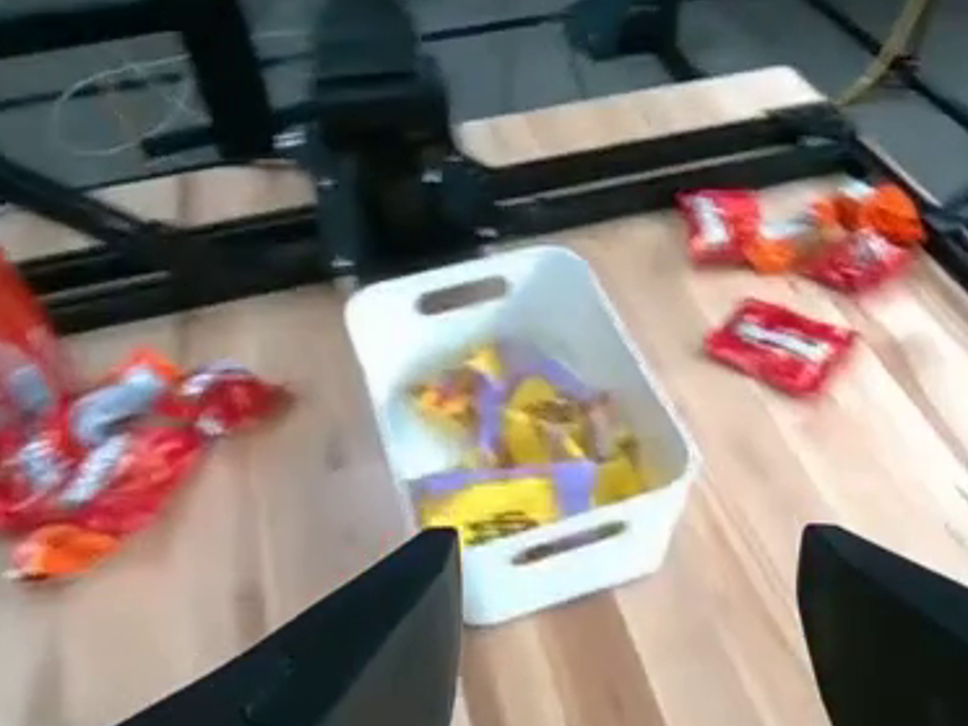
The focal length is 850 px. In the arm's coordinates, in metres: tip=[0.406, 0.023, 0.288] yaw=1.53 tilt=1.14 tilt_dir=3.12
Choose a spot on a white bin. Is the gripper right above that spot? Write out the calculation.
White bin: at (526, 295)
Where the gripper would land: below the picture
Error right in the picture ≈ -0.044 m
Error up in the picture ≈ 0.352 m
Picture right, in the arm's axes = (cos(yaw), sin(yaw)) = (cos(1.53), sin(1.53)) = (0.041, 0.999)
Picture up, in the arm's axes = (-sin(yaw), cos(yaw)) = (-0.999, 0.041)
Move = error right × picture right + error up × picture up = -0.044 × (0.041, 0.999) + 0.352 × (-0.999, 0.041) = (-0.353, -0.030) m
Target = tip + move = (0.406, 0.023) + (-0.353, -0.030) = (0.053, -0.007) m
Distance to move = √((-0.353)² + (-0.030)²) = 0.354 m
Lined up (within 0.02 m)? 0.354 ≥ 0.02, so no
